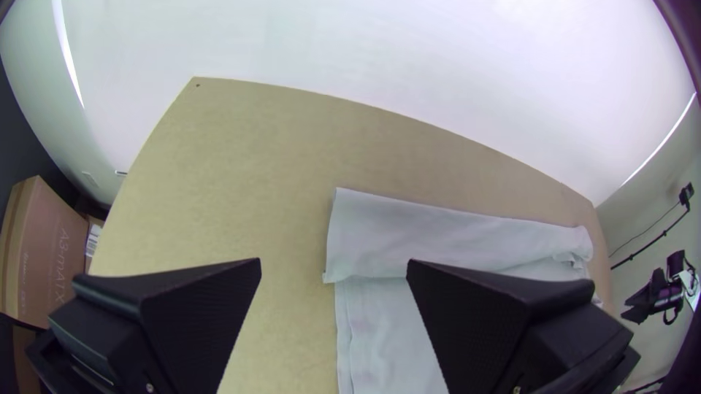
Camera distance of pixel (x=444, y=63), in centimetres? approximately 33.5 cm
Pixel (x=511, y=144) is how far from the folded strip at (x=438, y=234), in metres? approximately 0.338 m
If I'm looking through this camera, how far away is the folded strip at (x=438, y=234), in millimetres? approximately 308 mm
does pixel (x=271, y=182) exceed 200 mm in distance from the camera yes
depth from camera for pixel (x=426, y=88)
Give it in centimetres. approximately 37.9 cm
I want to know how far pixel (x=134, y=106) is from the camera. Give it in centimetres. approximately 40.7 cm
